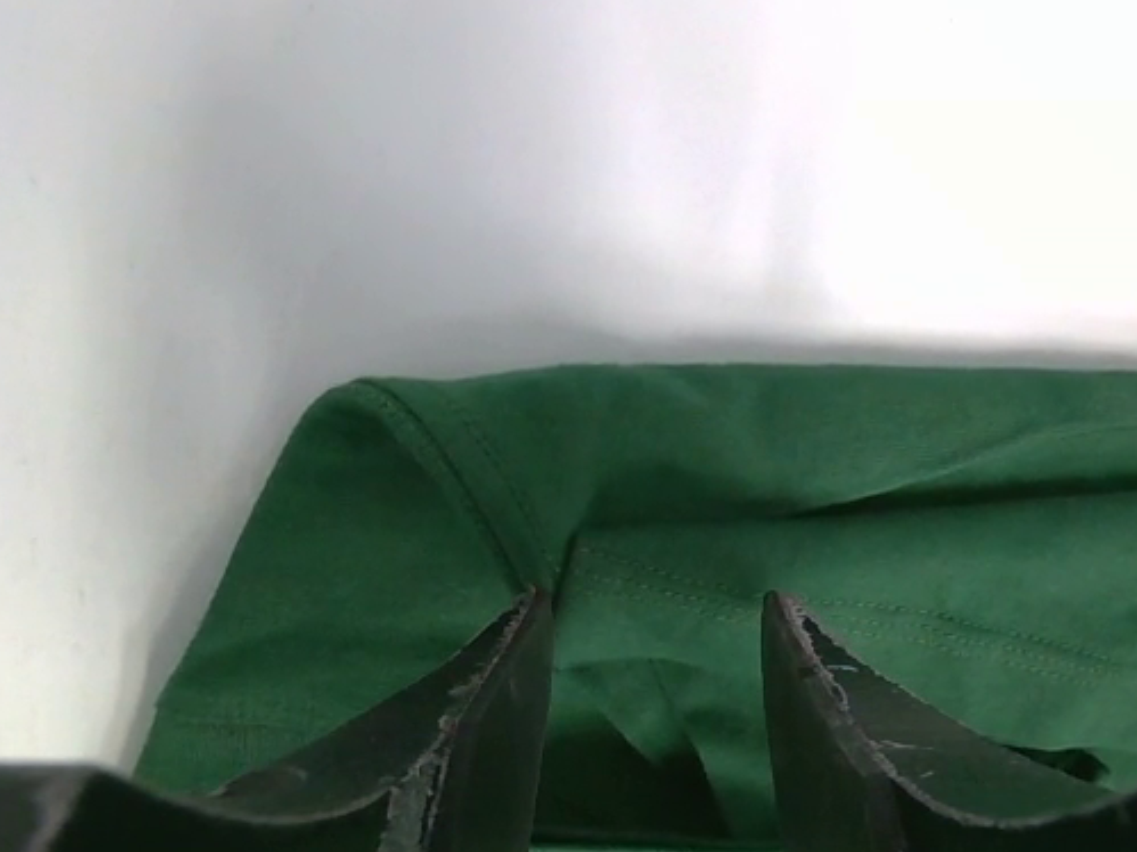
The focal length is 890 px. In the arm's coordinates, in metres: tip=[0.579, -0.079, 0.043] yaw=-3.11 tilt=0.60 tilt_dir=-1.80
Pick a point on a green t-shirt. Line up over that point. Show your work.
Green t-shirt: pixel (1124, 568)
Where the gripper would land: (652, 614)
Offset right in the image ≈ 0.091 m
Offset up in the image ≈ 0.000 m
Image right, in the arm's axes = (cos(yaw), sin(yaw)) = (cos(-3.11), sin(-3.11)) = (-1.000, -0.032)
Image up, in the arm's axes = (-sin(yaw), cos(yaw)) = (0.032, -1.000)
Move = offset right × image right + offset up × image up = 0.091 × (-1.000, -0.032) + 0.000 × (0.032, -1.000) = (-0.091, -0.003) m
Goal = tip + move = (0.579, -0.079) + (-0.091, -0.003) = (0.488, -0.082) m
Distance to move = √((-0.091)² + (-0.003)²) = 0.091 m
Already lined up (within 0.02 m)? 0.091 ≥ 0.02, so no
